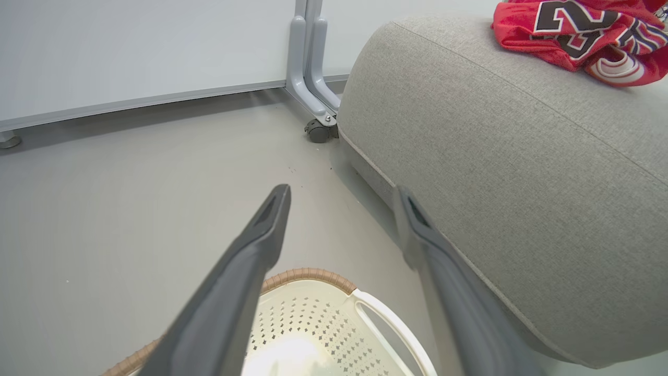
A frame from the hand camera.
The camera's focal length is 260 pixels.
viewer distance to the caster seen at (319, 130) - 65 centimeters
real distance the point at (289, 326) to the seat seen at (496, 130) - 35 centimeters
Euclidean distance the caster seen at (319, 130) to the point at (557, 142) - 48 centimeters
the point at (575, 291) to the point at (155, 19) dist - 73 centimeters
